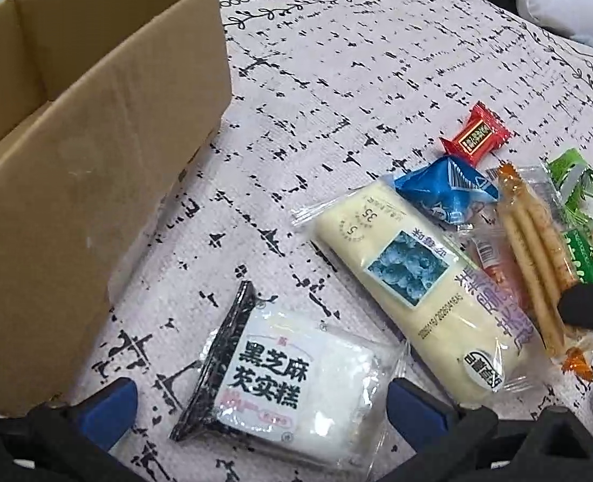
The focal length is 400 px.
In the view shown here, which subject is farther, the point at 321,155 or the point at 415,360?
the point at 321,155

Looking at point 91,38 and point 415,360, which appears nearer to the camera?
point 415,360

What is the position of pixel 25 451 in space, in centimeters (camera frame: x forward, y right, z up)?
(6.8, -6.3, -4.7)

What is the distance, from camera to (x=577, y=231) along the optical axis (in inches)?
7.20

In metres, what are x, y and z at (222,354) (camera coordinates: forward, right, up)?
(0.143, -0.027, -0.042)

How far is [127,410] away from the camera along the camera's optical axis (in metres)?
0.114

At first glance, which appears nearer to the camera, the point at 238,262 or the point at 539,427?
the point at 539,427

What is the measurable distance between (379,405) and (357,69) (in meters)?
0.241

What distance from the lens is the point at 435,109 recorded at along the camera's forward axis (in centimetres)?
27.3

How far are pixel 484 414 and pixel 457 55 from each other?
1.112ft

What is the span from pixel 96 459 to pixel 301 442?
0.079 m

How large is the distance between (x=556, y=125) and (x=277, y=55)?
248 mm

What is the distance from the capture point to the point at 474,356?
14.4 centimetres

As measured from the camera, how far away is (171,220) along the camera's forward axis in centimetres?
19.7

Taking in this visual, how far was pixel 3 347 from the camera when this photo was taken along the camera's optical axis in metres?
0.090

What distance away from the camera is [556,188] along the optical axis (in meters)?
0.224

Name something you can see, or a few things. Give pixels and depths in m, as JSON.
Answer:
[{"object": "sesame cake packet", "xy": [294, 385], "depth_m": 0.133}]

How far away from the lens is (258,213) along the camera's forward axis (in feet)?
0.663
